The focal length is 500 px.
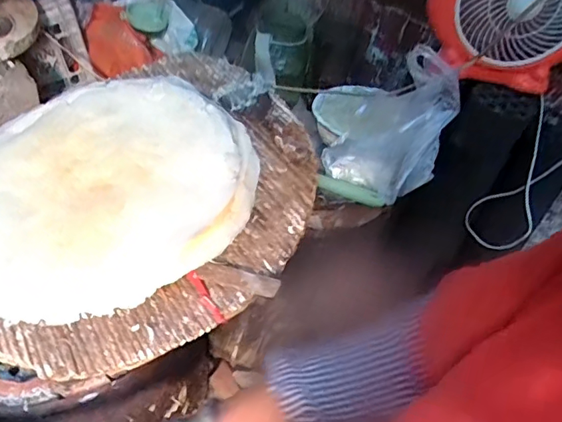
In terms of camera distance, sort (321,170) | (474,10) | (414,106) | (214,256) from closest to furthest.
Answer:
(214,256), (414,106), (321,170), (474,10)

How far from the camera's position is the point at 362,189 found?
2.356 ft

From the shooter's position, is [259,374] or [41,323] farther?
[259,374]

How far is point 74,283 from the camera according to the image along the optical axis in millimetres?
556

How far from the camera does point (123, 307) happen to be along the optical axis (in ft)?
1.790

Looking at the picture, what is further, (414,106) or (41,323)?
(414,106)

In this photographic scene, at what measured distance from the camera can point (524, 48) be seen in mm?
861

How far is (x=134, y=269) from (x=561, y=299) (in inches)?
17.46

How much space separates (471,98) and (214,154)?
44.9 cm

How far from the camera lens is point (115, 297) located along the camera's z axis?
548mm

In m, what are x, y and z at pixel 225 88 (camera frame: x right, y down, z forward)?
(-0.088, -0.191, 0.784)

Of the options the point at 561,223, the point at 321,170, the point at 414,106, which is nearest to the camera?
the point at 414,106

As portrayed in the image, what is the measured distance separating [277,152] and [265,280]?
21.1 centimetres

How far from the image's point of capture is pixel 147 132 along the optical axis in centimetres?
67.3

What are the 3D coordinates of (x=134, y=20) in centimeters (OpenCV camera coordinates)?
(-31.3, -40.6, 105.3)

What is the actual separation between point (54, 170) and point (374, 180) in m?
0.436

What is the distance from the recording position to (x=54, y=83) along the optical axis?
1.053 meters

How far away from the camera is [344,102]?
0.807 meters

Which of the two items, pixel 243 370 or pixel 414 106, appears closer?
pixel 414 106

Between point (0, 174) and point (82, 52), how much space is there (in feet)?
1.635

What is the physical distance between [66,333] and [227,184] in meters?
0.245

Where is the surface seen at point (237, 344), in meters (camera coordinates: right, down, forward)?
(-0.081, 0.250, 0.940)

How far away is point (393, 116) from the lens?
0.684m
